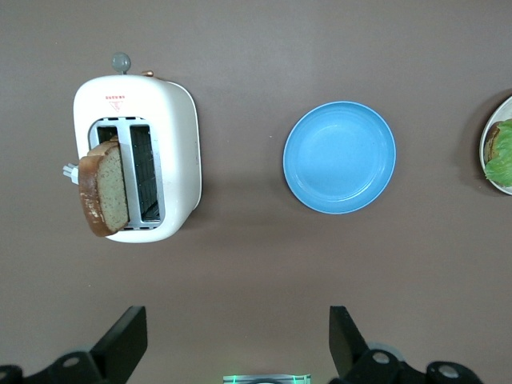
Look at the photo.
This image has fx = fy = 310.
fingers-to-browned bread slice at pixel x=100, y=168 vertical offset, gripper frame:
Up by 0.076 m
wrist image vertical delta from the gripper's centerline to the blue plate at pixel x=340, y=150:
Up by 0.109 m
the browned bread slice at pixel x=100, y=168 left or right of hand:
Left
gripper lateral delta to the blue plate:
Right by 0.156 m
end-effector offset to the toaster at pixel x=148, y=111:
Left by 0.128 m / up by 0.147 m / forward by 0.234 m
